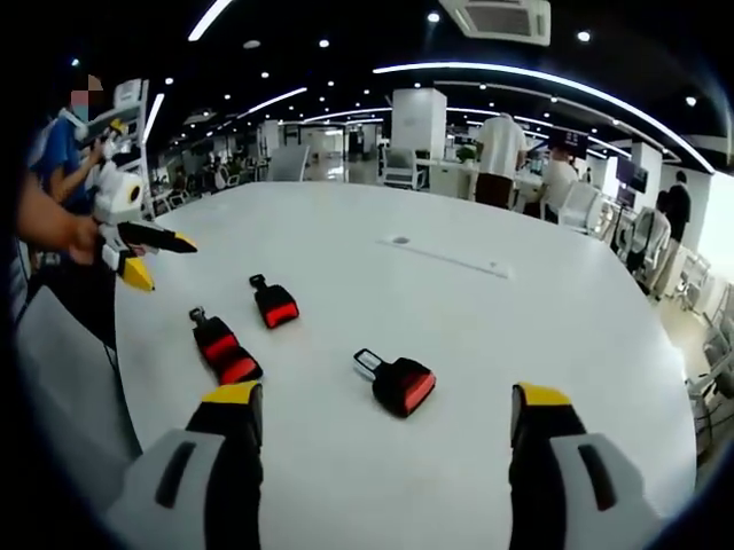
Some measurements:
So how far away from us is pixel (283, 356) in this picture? About 10.2 inches
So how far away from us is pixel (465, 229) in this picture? About 25.5 inches
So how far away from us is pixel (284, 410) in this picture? About 7.9 inches
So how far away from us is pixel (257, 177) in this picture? About 178.6 inches
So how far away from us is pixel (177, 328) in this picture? About 11.0 inches
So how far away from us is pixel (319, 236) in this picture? About 22.8 inches
